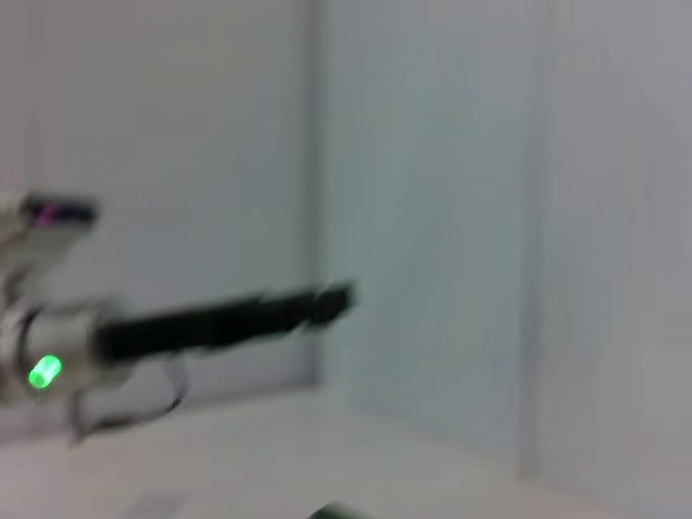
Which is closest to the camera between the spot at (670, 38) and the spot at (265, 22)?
The spot at (670, 38)

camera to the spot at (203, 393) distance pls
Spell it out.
Forty-one inches

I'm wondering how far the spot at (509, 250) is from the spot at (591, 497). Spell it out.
Eleven inches

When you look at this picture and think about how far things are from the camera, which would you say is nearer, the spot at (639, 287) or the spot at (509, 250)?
The spot at (639, 287)

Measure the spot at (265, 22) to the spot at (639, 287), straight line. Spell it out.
Twenty-seven inches

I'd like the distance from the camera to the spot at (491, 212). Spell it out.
Thirty-two inches

